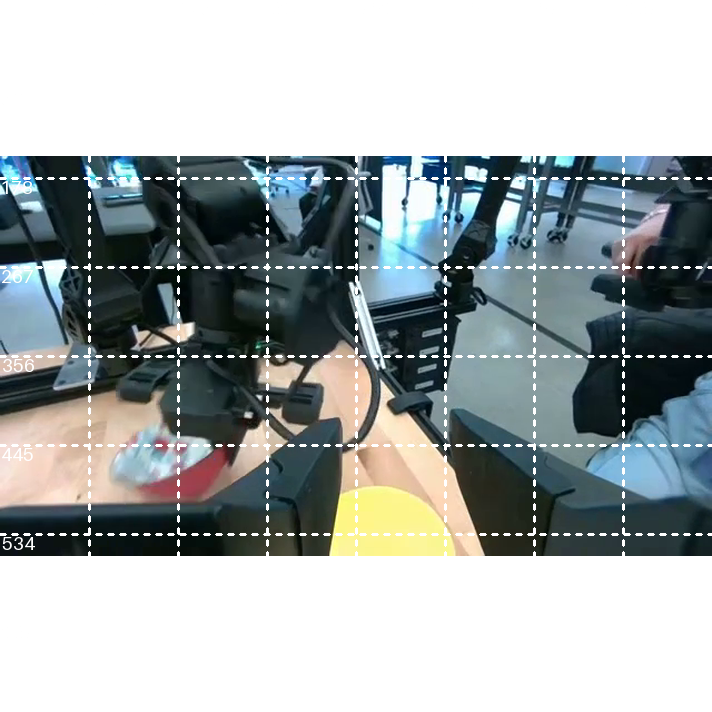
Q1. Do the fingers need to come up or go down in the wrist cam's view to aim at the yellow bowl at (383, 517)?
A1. down

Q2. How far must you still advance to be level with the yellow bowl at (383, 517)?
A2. around 166 mm

